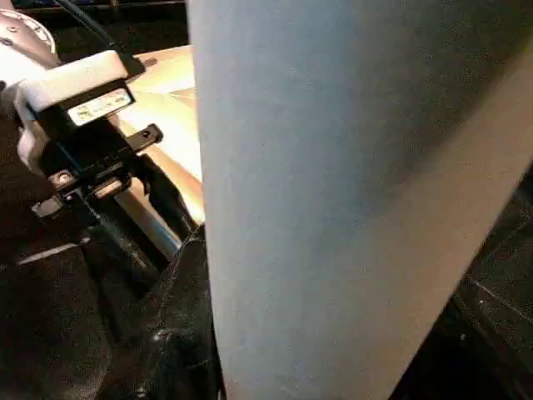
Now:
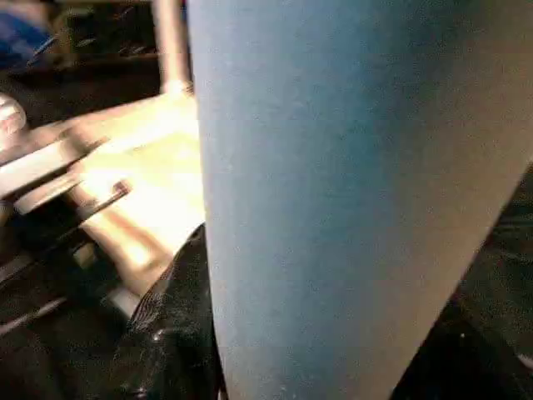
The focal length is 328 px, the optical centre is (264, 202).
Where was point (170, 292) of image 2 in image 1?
on the gripper
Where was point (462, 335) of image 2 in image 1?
on the gripper
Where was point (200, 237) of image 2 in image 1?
on the gripper
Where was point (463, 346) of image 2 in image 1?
on the gripper
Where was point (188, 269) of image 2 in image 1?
on the gripper
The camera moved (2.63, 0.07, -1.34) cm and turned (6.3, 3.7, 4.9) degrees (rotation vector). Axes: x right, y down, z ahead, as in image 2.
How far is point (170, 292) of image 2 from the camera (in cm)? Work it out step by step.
Same point in image 1: it moves with the camera, so can't triangulate
Depth ≈ 7.2 cm
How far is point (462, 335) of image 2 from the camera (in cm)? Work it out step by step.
Same point in image 1: it moves with the camera, so can't triangulate
Depth ≈ 6.8 cm
